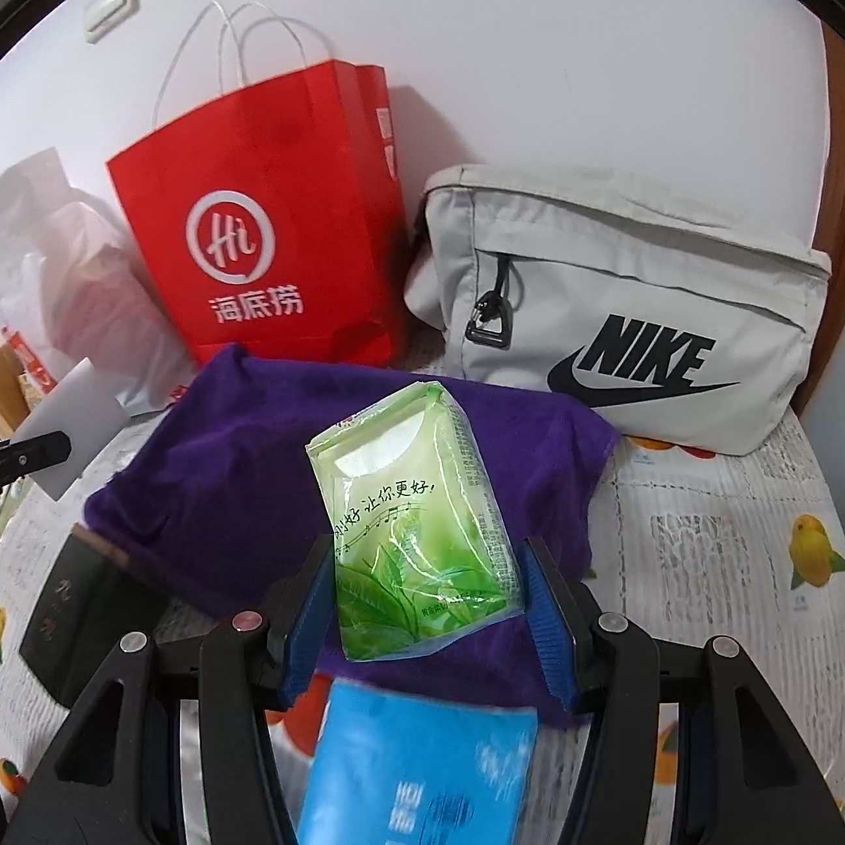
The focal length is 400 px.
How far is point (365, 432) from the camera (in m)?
0.12
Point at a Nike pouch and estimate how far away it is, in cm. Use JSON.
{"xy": [608, 288], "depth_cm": 22.4}
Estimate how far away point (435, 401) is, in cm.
12.1
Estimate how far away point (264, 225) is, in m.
0.25
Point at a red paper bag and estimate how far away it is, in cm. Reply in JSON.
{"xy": [264, 209], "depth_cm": 24.1}
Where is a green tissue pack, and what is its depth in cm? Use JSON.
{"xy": [423, 552], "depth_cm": 10.4}
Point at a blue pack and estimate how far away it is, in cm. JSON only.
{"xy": [405, 769], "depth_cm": 11.5}
